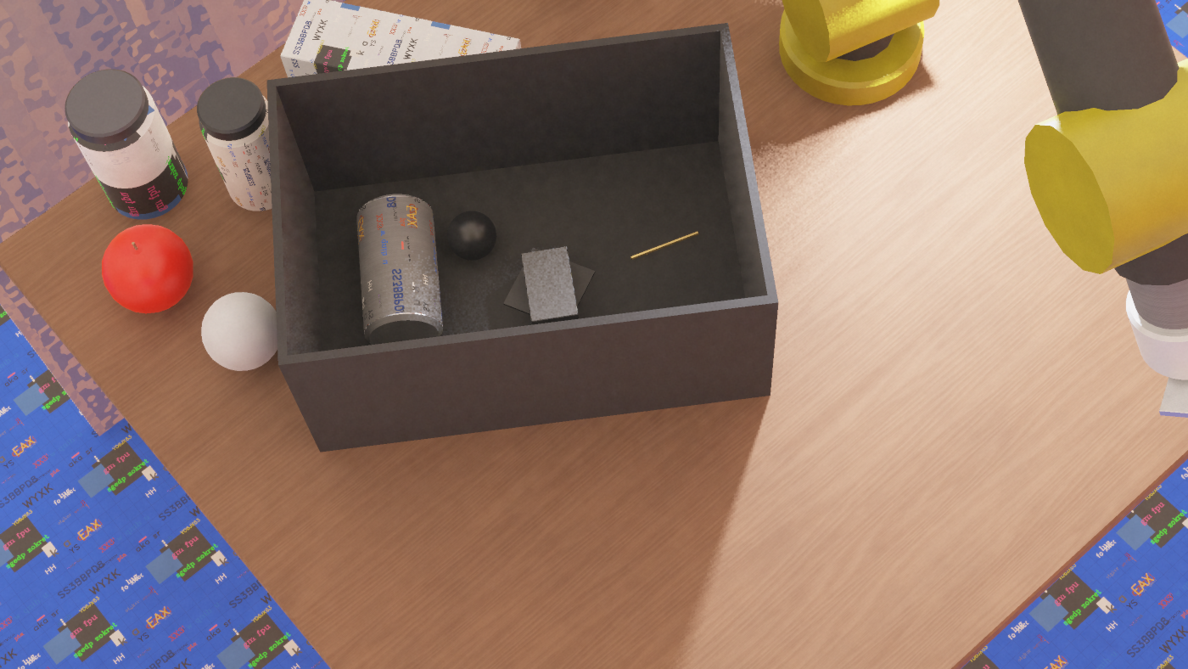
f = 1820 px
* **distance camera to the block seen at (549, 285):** 5.1 ft
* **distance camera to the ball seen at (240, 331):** 4.9 ft
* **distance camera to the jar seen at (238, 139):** 5.0 ft
